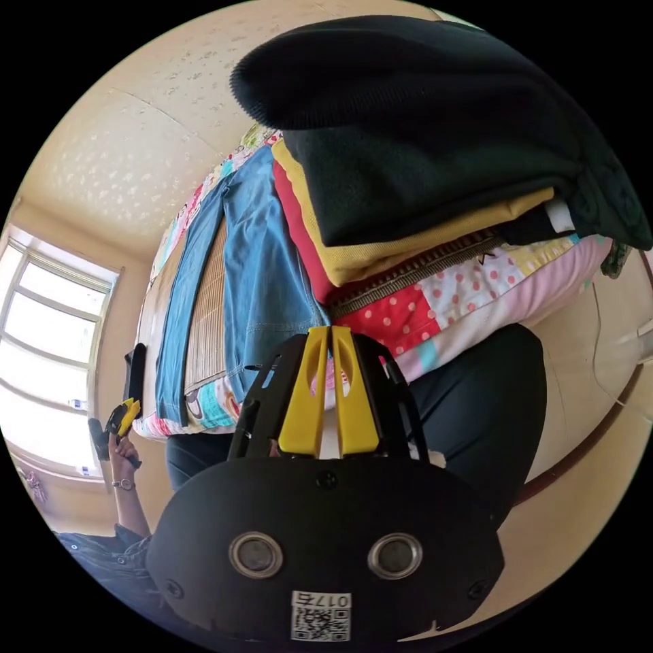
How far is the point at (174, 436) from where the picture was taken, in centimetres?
The camera sees the point at (174, 436) at a depth of 42.7 centimetres.

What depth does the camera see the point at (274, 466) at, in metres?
Seen from the camera, the point at (274, 466) lies at a depth of 0.047 metres.

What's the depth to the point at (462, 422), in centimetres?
The distance between the lens and the point at (462, 422) is 13.6 centimetres.

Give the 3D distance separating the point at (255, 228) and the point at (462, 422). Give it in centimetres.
The vector from the point at (255, 228) to the point at (462, 422) has a length of 43.7 centimetres.

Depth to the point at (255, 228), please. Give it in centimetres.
Seen from the camera, the point at (255, 228) lies at a depth of 33.4 centimetres.

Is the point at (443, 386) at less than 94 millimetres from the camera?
No

